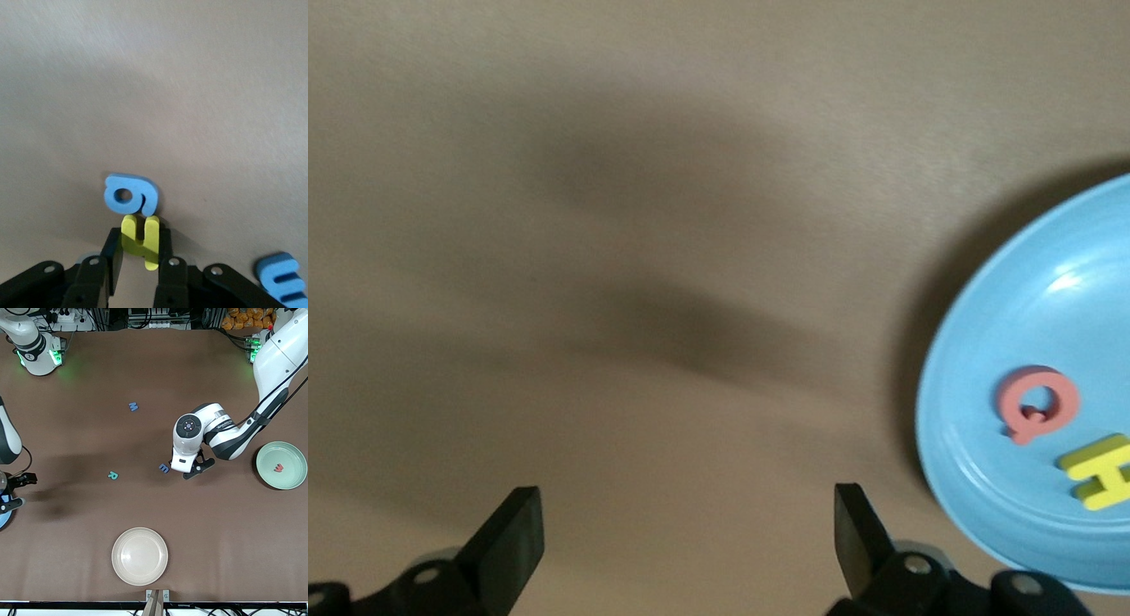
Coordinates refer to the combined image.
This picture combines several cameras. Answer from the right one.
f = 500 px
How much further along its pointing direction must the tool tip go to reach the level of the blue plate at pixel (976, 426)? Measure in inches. Roughly 2.7 inches.
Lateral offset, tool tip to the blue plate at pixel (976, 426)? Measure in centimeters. 13.2 centimeters right.
